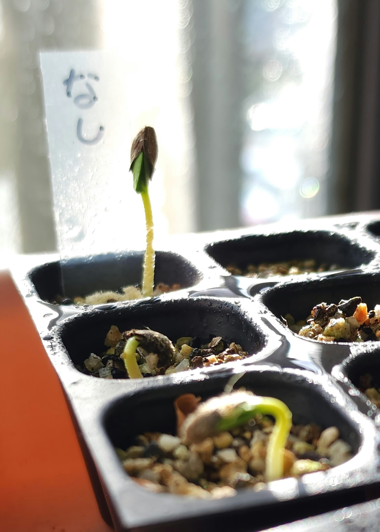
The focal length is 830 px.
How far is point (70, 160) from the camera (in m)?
0.149
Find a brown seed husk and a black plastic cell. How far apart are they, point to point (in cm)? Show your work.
Brown seed husk: pixel (153, 344), depth ≈ 12.0 cm
Black plastic cell: pixel (255, 381), depth ≈ 11.4 cm
Difference across the image ≈ 1.5 cm
Depth difference = 12.0 − 11.4 = 0.6 cm
Straight-line distance = √(difference across the image² + depth difference²) = √(1.5² + 0.6²) = 1.6 cm
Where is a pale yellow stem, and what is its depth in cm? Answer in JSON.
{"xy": [149, 249], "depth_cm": 15.2}
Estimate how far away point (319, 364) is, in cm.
11.6
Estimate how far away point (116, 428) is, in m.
0.110
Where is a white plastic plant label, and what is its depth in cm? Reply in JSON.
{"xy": [90, 153], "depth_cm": 15.0}
